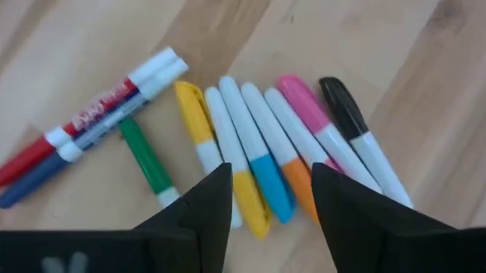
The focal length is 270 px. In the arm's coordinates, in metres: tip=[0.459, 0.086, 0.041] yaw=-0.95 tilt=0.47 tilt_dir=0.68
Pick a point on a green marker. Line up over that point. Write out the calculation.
Green marker: pixel (150, 165)
Going straight down, the gripper lands at: (267, 167)
Offset right in the picture: about -0.067 m
Offset up in the picture: about 0.000 m
Picture right, in the arm's axes = (cos(yaw), sin(yaw)) = (cos(-0.95), sin(-0.95)) = (0.582, -0.813)
Picture up, in the arm's axes = (-sin(yaw), cos(yaw)) = (0.813, 0.582)
Move = offset right * picture right + offset up * picture up = -0.067 * (0.582, -0.813) + 0.000 * (0.813, 0.582) = (-0.039, 0.054) m
Target = tip + move = (0.459, 0.086) + (-0.039, 0.054) = (0.420, 0.140) m
Distance to move = sqrt((-0.039)^2 + 0.054^2) = 0.067 m
Lined up already (within 0.02 m)? 0.067 >= 0.02, so no
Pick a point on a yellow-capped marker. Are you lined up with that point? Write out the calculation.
Yellow-capped marker: pixel (189, 94)
Going straight down, the gripper lands at: (267, 167)
Offset right in the picture: about -0.045 m
Offset up in the picture: about 0.041 m
Picture right, in the arm's axes = (cos(yaw), sin(yaw)) = (cos(-0.95), sin(-0.95)) = (0.582, -0.813)
Picture up, in the arm's axes = (-sin(yaw), cos(yaw)) = (0.813, 0.582)
Move = offset right * picture right + offset up * picture up = -0.045 * (0.582, -0.813) + 0.041 * (0.813, 0.582) = (0.007, 0.060) m
Target = tip + move = (0.459, 0.086) + (0.007, 0.060) = (0.466, 0.146) m
Distance to move = sqrt(0.007^2 + 0.060^2) = 0.060 m
Lined up (within 0.02 m)? 0.060 >= 0.02, so no
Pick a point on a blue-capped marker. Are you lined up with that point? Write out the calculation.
Blue-capped marker: pixel (277, 193)
Going straight down, the gripper lands at: (267, 167)
Offset right in the picture: about 0.005 m
Offset up in the picture: about -0.015 m
Picture right, in the arm's axes = (cos(yaw), sin(yaw)) = (cos(-0.95), sin(-0.95)) = (0.582, -0.813)
Picture up, in the arm's axes = (-sin(yaw), cos(yaw)) = (0.813, 0.582)
Move = offset right * picture right + offset up * picture up = 0.005 * (0.582, -0.813) + (-0.015) * (0.813, 0.582) = (-0.009, -0.013) m
Target = tip + move = (0.459, 0.086) + (-0.009, -0.013) = (0.450, 0.073) m
Distance to move = sqrt((-0.009)^2 + (-0.013)^2) = 0.016 m
Lined up (within 0.02 m)? 0.016 < 0.02, so yes
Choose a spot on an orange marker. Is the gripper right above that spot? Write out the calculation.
Orange marker: pixel (296, 170)
Going straight down, the gripper lands at: (267, 167)
Offset right in the picture: about 0.015 m
Offset up in the picture: about -0.002 m
Picture right, in the arm's axes = (cos(yaw), sin(yaw)) = (cos(-0.95), sin(-0.95)) = (0.582, -0.813)
Picture up, in the arm's axes = (-sin(yaw), cos(yaw)) = (0.813, 0.582)
Move = offset right * picture right + offset up * picture up = 0.015 * (0.582, -0.813) + (-0.002) * (0.813, 0.582) = (0.007, -0.013) m
Target = tip + move = (0.459, 0.086) + (0.007, -0.013) = (0.466, 0.073) m
Distance to move = sqrt(0.007^2 + (-0.013)^2) = 0.015 m
Lined up (within 0.02 m)? 0.015 < 0.02, so yes
